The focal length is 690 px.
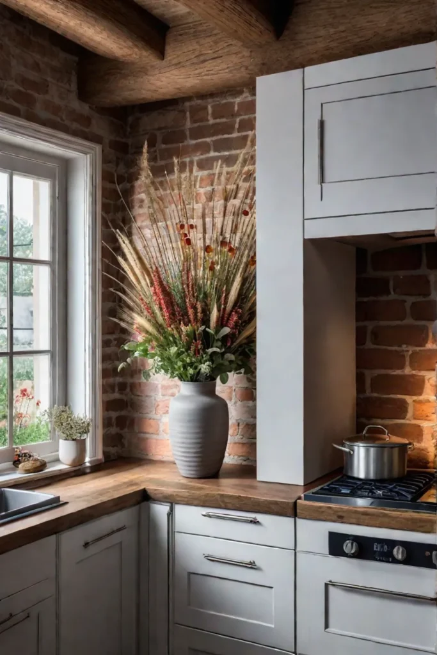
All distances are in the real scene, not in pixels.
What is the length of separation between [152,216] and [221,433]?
3.49 ft

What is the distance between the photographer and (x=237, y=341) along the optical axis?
3.11 m

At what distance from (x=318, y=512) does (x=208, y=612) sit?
0.65 metres

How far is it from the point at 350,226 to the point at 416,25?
805 mm

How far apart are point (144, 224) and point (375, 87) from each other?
4.78 ft

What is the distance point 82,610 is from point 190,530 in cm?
52

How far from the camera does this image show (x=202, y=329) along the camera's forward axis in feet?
9.82

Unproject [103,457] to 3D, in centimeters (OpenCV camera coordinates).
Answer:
(-59, 67, 355)

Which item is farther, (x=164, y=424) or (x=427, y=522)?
(x=164, y=424)

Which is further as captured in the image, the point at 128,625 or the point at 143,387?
the point at 143,387

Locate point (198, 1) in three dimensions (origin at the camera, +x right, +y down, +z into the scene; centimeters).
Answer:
(-8, -120, 254)

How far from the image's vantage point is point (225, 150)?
3.46 metres

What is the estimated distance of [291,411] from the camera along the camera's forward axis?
9.32 feet

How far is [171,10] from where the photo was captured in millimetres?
3020

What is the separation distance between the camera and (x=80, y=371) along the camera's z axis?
3480mm

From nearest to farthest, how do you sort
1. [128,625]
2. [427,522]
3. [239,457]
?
1. [427,522]
2. [128,625]
3. [239,457]

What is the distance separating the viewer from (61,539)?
8.18 feet

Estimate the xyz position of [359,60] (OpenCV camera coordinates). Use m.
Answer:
(0.56, -1.05, 2.72)

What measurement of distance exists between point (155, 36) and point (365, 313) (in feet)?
5.19

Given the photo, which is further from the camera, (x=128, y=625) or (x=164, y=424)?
(x=164, y=424)

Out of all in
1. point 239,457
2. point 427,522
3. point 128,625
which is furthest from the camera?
point 239,457

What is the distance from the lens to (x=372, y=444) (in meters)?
2.79

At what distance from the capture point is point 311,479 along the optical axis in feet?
9.48
